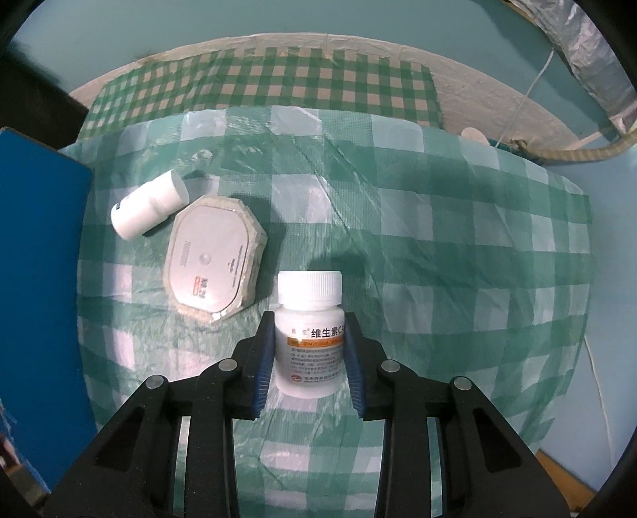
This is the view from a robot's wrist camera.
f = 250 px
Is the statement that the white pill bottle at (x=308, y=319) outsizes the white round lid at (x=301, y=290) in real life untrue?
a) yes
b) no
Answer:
b
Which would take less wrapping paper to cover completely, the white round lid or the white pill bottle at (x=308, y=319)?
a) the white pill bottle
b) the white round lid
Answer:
b
